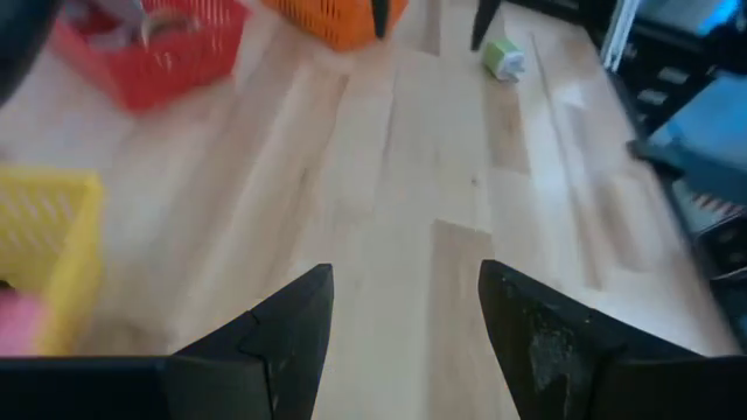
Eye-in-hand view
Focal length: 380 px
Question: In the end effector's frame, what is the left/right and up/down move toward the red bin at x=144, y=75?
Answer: The alignment correction needed for the red bin at x=144, y=75 in the end effector's frame is 16.2 centimetres to the left and 5.7 centimetres up.

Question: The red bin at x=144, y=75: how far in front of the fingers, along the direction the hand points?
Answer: Roughly 16.3 centimetres ahead of the tips.

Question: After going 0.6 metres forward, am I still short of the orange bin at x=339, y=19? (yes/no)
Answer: No

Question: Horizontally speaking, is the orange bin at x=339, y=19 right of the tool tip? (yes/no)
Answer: No

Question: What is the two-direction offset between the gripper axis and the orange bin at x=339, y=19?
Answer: You'd move 4.5 centimetres to the left and 10.5 centimetres up.

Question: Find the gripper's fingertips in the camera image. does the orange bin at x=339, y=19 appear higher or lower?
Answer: In the camera image, the orange bin at x=339, y=19 appears higher than the gripper's fingertips.

